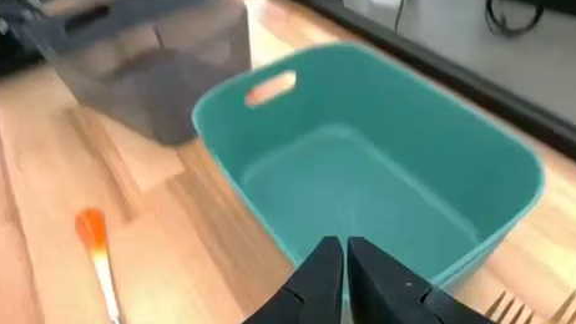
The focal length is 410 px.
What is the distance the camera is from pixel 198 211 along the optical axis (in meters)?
0.33

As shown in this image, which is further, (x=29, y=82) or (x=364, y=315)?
(x=29, y=82)

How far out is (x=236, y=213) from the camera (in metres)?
0.32

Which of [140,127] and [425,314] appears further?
[140,127]

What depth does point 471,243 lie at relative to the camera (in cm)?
26.9

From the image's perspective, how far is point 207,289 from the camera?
27.5cm

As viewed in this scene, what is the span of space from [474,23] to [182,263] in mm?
2351

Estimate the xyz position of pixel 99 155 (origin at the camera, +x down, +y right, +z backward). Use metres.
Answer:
(-0.006, -0.176, -0.389)

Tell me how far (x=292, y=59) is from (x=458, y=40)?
2056mm

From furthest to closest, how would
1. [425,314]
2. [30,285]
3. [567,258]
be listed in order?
[30,285] → [567,258] → [425,314]

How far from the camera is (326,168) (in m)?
0.34

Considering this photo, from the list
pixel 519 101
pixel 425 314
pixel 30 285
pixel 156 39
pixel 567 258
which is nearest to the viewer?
pixel 425 314

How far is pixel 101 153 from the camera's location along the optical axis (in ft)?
1.28

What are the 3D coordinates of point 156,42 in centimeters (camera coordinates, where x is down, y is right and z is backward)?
(-14.8, -16.4, -52.4)

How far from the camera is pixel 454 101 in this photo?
257 millimetres

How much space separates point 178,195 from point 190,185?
0.043 feet

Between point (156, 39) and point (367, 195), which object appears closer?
point (367, 195)

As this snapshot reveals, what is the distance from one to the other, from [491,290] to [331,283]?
21.6cm

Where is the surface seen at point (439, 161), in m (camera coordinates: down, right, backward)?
(0.000, 0.108, -0.284)

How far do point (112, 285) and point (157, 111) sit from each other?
0.15m

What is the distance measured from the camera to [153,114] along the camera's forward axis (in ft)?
1.17

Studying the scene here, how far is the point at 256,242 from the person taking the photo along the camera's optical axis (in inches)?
11.73

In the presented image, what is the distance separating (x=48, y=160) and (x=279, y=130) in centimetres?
22.6
